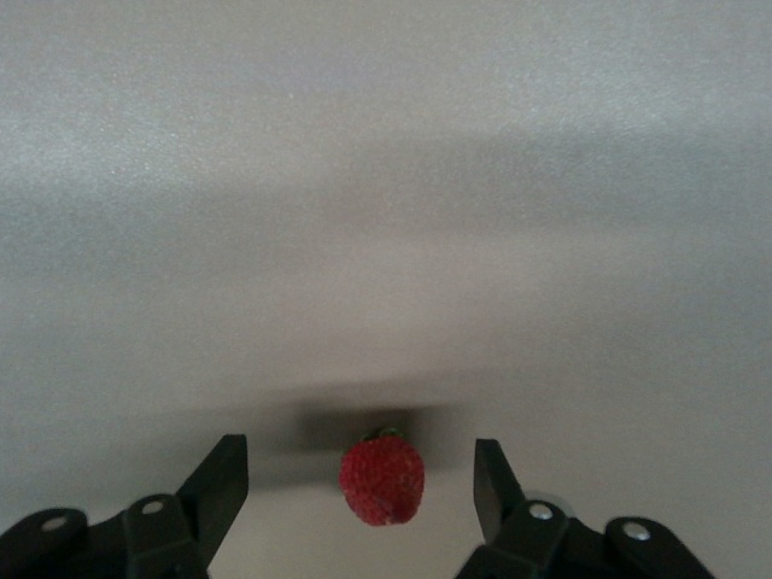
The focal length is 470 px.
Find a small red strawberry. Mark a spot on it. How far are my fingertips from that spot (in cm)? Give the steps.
Where the fingertips would meet: at (360, 471), depth ≈ 16.4 cm
Small red strawberry: at (381, 469), depth ≈ 15.4 cm
Ahead = object depth - fingertip depth = 15.4 - 16.4 = -1.0 cm
Right of the fingertips ≈ 0.8 cm
Down from the fingertips ≈ -0.5 cm
Total distance = √(ahead² + right² + down²) = √((-1.0)² + 0.8² + (-0.5)²) = 1.4 cm
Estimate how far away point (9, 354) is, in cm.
15.9
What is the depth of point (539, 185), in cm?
15.4
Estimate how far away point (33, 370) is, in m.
0.162
